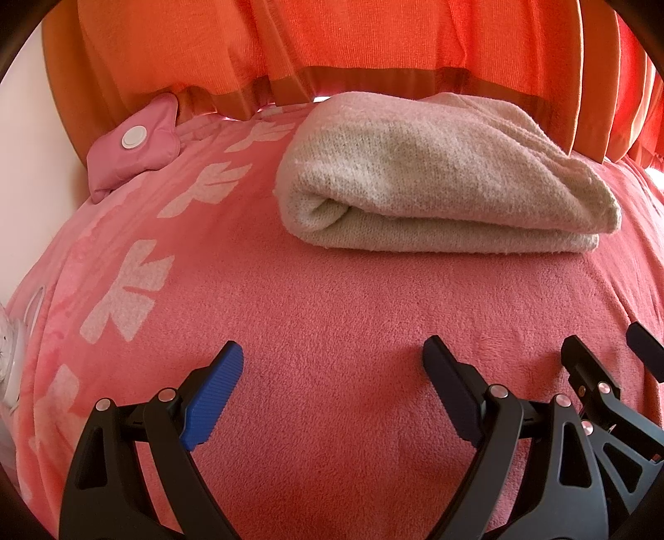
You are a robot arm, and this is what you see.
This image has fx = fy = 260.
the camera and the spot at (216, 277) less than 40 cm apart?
Yes
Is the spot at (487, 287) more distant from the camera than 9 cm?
Yes
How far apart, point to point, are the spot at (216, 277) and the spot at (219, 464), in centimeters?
About 11.6 cm
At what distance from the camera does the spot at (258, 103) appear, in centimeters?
About 40.5 cm
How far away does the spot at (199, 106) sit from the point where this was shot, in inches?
About 14.2 in
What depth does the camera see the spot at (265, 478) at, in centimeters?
About 8.1 cm
